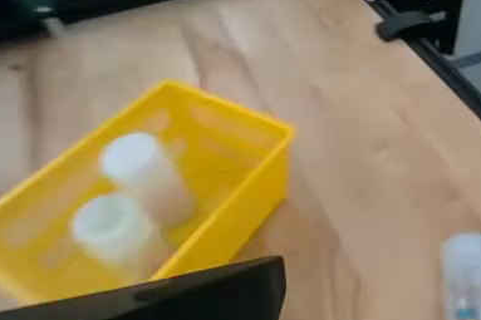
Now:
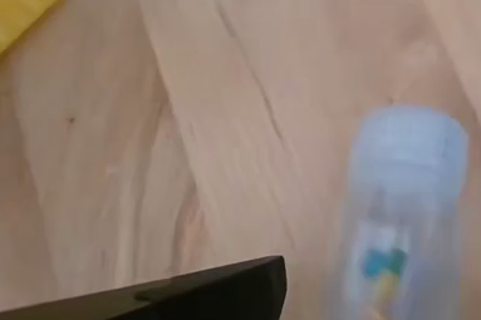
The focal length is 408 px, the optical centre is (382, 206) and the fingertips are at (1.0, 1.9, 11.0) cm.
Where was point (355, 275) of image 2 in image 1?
out of view
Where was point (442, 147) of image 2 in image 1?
out of view
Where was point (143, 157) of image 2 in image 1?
[331, 266]
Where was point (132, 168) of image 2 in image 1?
[326, 271]
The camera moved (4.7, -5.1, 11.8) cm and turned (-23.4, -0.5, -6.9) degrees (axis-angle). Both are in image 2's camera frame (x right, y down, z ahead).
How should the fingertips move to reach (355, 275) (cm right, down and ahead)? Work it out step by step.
Same point in image 1: out of view, so can't triangulate
Depth ≈ 11.7 cm
Right of the camera = (x − centre x) × depth / focal length = (355 − 382) × 11.7 / 408 = -0.8 cm
Down from the camera = (y − centre y) × depth / focal length = (275 − 206) × 11.7 / 408 = 2.0 cm
From the fingertips = (right, down, depth) − fingertips = (-0.8, 2.0, 11.7) − (1.0, 1.9, 11.0) = (-1.8, 0.1, 0.7) cm
Would closing now pinch that exact spot? maybe
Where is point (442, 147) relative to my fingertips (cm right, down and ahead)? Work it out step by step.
Same point in image 1: out of view, so can't triangulate
Depth ≈ 12.5 cm
Right of the camera = (x − centre x) × depth / focal length = (442 − 382) × 12.5 / 408 = 1.8 cm
Down from the camera = (y − centre y) × depth / focal length = (147 − 206) × 12.5 / 408 = -1.8 cm
From the fingertips = (right, down, depth) − fingertips = (1.8, -1.8, 12.5) − (1.0, 1.9, 11.0) = (0.8, -3.7, 1.5) cm
Would closing now pinch that exact spot? no
